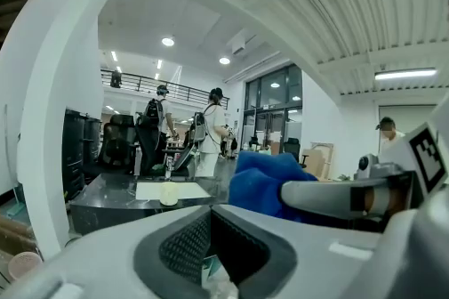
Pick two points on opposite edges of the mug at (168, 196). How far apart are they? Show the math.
Actual span ~ 11.6 cm
Opposite edges: (168, 181), (168, 206)
Apparent span = 206 - 181 = 25 px
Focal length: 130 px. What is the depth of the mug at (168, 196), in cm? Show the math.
Distance from the camera = focal length * actual span / apparent span = 130 * 11.6 / 25 = 60.3 cm
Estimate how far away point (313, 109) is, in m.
3.826
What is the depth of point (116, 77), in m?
4.962
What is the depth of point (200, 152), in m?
1.717
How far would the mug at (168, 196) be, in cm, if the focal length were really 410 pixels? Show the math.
Distance from the camera = focal length * actual span / apparent span = 410 * 11.6 / 25 = 190.2 cm
